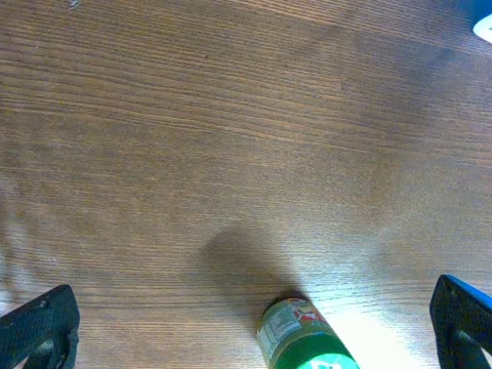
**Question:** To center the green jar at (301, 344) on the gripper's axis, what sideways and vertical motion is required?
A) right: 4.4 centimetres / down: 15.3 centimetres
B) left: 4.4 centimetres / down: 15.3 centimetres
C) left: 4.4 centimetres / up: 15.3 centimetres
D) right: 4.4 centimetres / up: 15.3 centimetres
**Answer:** A

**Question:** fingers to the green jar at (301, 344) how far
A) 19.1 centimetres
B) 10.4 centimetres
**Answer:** A

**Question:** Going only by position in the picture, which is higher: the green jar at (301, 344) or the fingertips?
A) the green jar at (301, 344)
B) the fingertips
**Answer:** B

